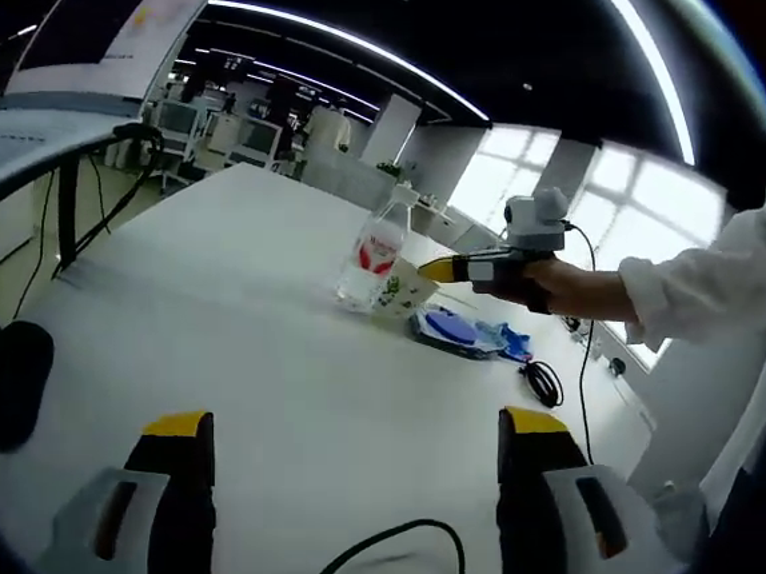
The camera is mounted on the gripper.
> Quick check: width of the paper cup at [406, 293] (meters)? Digits only.
0.058
> Any idea how far the bottle at [382, 236] is from the paper cup at [406, 293] (meters)? Digits only.
0.083
> How long is the bottle at [382, 236] please (meters)? Digits only.
0.173
> What would you say the width of the bottle at [382, 236] is (meters)? Digits only.
0.052
